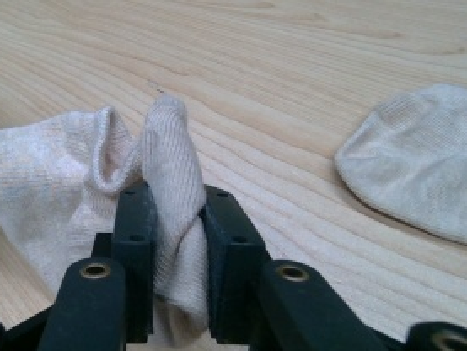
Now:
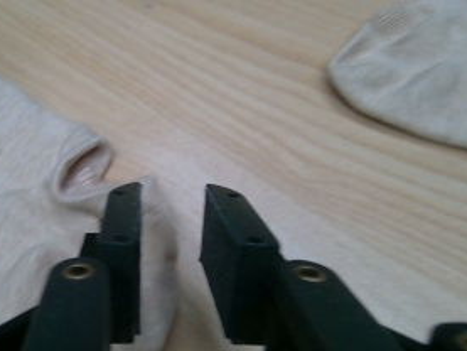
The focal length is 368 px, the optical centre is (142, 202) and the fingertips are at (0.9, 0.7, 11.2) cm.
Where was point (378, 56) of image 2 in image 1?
[386, 146]
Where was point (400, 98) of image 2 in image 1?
[409, 193]
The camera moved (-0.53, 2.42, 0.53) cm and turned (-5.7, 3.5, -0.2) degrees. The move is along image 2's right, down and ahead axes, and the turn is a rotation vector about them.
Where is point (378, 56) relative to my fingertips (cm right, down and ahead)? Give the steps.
Same point in image 1: (386, 146)
Lens distortion: small
Corrected for the turn = (386, 146) rotated by (5.7, -3.5, 0.2) degrees = (359, 112)
Parallax in y = 112 − 56 = 56 px
Pixels from centre = 112 − 202 = -90 px
Depth = (focal length × move down − pixels from centre × move ahead) / parallax = (368 × 2.42 − (-90) × 0.53) / 56 = (890.56 − (-47.7)) / 56 = 938.26 / 56 = 16.8 cm
Right of the camera = (x − centre x) × depth / focal length = (378 − 142) × 16.8 / 368 = 10.8 cm
Down from the camera = (y − centre y) × depth / focal length = (56 − 202) × 16.8 / 368 = -6.7 cm
From the fingertips = (right, down, depth) − fingertips = (10.8, -6.7, 16.8) − (0.9, 0.7, 11.2) = (9.9, -7.4, 5.6) cm
Between the fingers? no
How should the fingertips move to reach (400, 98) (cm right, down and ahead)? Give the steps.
Same point in image 1: (409, 193)
Lens distortion: small
Corrected for the turn = (409, 193) rotated by (5.7, -3.5, 0.2) degrees = (378, 158)
Parallax in y = 158 − 98 = 60 px
Pixels from centre = 158 − 202 = -44 px
Depth = (focal length × move down − pixels from centre × move ahead) / parallax = (368 × 2.42 − (-44) × 0.53) / 60 = (890.56 − (-23.32)) / 60 = 913.88 / 60 = 15.2 cm
Right of the camera = (x − centre x) × depth / focal length = (400 − 142) × 15.2 / 368 = 10.7 cm
Down from the camera = (y − centre y) × depth / focal length = (98 − 202) × 15.2 / 368 = -4.3 cm
From the fingertips = (right, down, depth) − fingertips = (10.7, -4.3, 15.2) − (0.9, 0.7, 11.2) = (9.8, -5.0, 4.0) cm
Between the fingers? no
